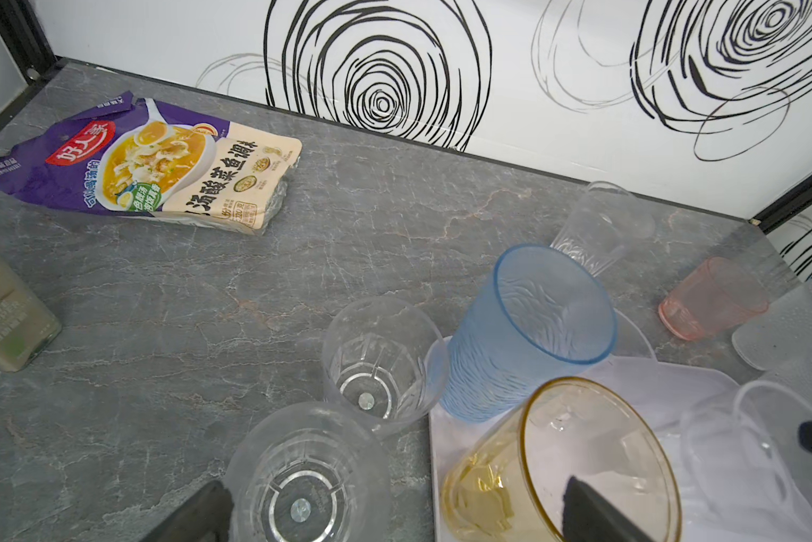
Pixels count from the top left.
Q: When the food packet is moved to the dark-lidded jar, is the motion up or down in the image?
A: down
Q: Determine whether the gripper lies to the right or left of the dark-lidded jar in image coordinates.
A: right
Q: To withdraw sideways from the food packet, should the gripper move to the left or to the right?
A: right
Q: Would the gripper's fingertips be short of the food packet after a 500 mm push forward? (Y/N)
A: N
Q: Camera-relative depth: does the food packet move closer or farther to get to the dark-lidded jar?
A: closer
